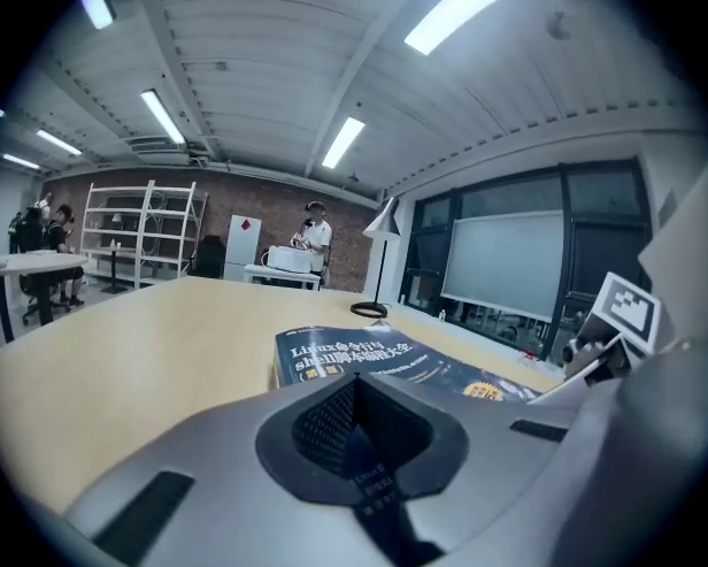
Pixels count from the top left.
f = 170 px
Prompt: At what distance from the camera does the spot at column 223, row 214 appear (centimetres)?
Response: Roughly 294.6 cm

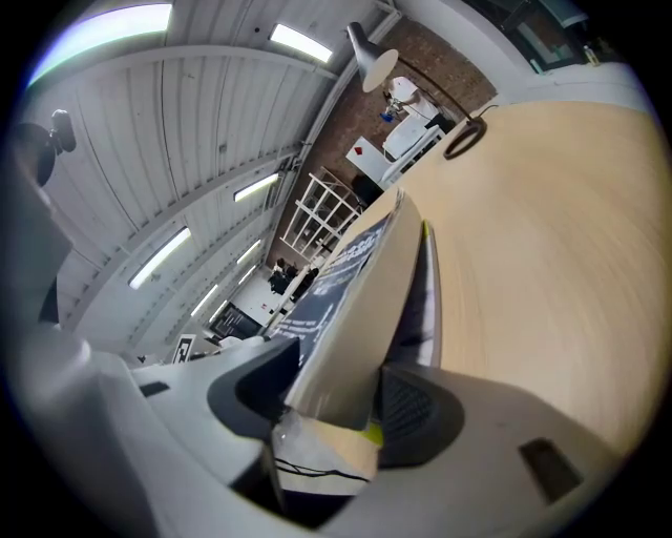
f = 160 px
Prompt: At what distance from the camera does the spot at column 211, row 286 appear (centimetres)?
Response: Roughly 470.8 cm

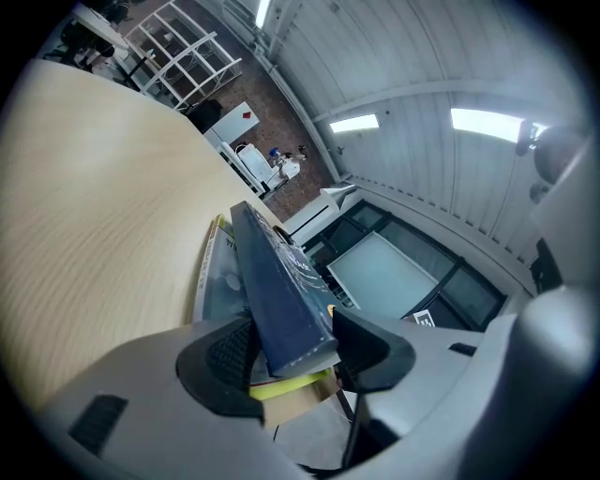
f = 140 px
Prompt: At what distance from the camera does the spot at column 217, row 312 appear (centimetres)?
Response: Roughly 11.1 cm

